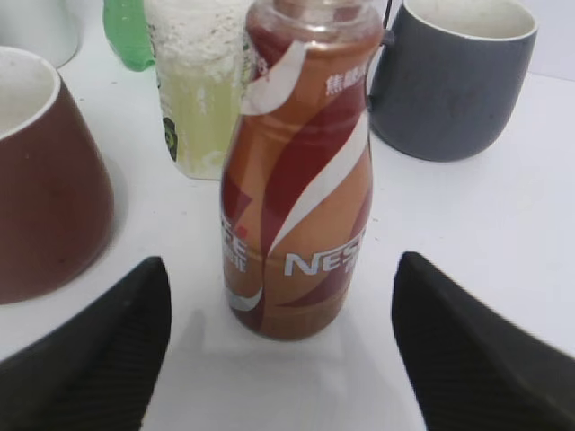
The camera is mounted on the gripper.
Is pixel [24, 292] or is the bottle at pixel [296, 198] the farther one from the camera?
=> That's pixel [24, 292].
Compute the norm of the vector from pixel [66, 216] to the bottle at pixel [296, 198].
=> Around 4.1 inches, point to point.
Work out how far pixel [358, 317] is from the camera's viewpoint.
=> Looks like 7.9 inches.
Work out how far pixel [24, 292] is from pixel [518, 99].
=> 13.8 inches
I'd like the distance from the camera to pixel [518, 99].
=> About 13.6 inches from the camera.
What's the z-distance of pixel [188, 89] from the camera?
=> 8.5 inches, roughly.
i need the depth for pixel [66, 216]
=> Around 7.1 inches.
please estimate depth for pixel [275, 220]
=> Pixel [275, 220] sits about 5.5 inches away.
